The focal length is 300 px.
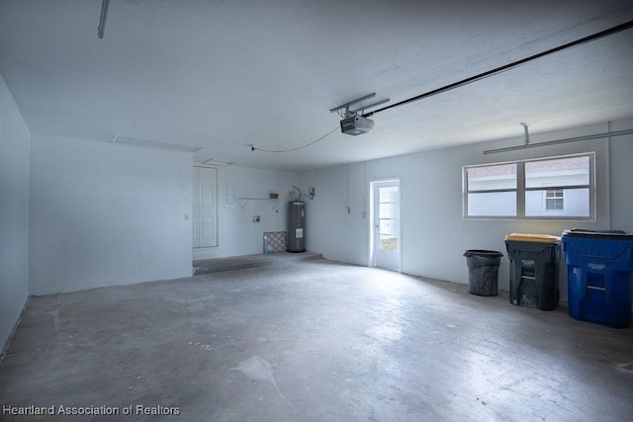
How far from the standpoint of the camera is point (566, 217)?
4406 millimetres

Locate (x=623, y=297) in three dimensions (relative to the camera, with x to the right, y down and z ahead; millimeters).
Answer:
(3539, 1003, 3471)

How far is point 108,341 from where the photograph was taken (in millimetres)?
3111

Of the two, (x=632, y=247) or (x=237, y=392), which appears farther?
(x=632, y=247)

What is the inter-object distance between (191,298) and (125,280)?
1809 mm

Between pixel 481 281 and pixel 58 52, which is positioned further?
pixel 481 281

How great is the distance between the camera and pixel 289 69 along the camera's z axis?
2637 millimetres

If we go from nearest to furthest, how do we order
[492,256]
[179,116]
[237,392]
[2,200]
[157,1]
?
[157,1] → [237,392] → [2,200] → [179,116] → [492,256]

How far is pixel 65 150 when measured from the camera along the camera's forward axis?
16.4ft

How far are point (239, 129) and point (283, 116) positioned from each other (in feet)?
3.31

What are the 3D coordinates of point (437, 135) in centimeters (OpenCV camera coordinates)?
(195, -121, 486)

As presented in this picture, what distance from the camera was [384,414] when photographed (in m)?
1.99

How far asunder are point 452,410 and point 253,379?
1.47m

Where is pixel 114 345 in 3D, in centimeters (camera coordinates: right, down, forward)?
(-203, 135, 302)

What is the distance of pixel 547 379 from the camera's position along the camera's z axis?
94.5 inches

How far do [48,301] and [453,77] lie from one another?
606 cm

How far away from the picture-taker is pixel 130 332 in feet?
10.9

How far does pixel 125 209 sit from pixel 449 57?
5.65m

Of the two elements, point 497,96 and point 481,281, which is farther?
point 481,281

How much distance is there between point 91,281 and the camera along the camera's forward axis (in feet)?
17.0

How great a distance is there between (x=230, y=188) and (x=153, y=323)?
491 centimetres

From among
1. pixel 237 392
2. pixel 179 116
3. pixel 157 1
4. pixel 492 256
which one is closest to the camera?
pixel 157 1

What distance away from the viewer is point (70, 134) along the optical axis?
15.9 ft
